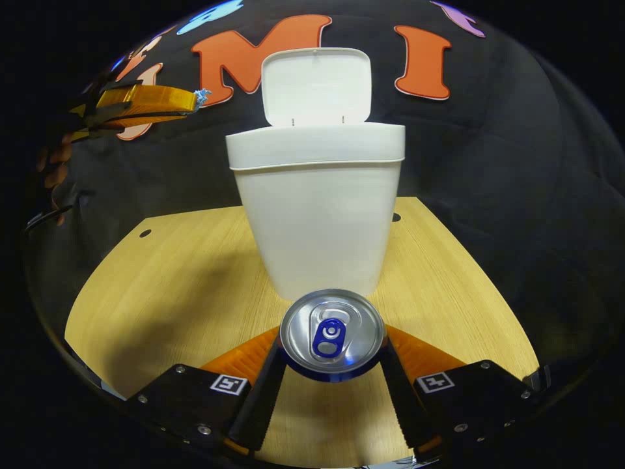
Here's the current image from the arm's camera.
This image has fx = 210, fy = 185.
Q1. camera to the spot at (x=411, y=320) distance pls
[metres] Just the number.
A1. 0.238

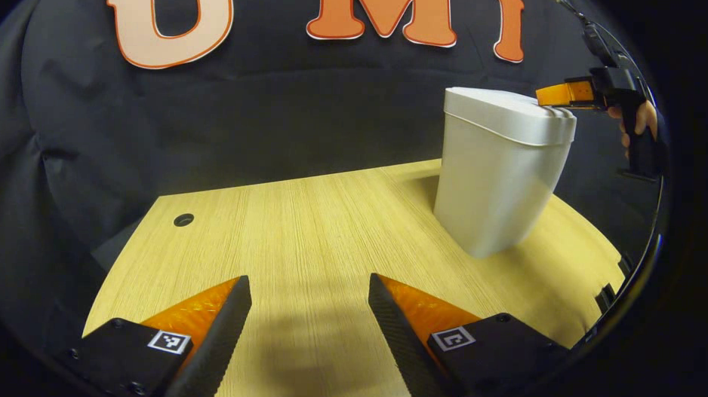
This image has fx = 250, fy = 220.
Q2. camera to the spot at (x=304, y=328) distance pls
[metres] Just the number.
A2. 0.295

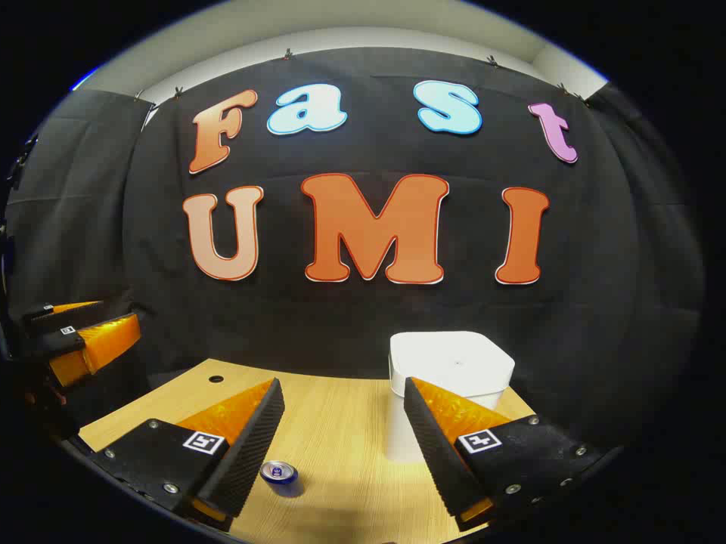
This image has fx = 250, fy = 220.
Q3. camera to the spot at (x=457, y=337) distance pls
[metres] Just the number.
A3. 0.490

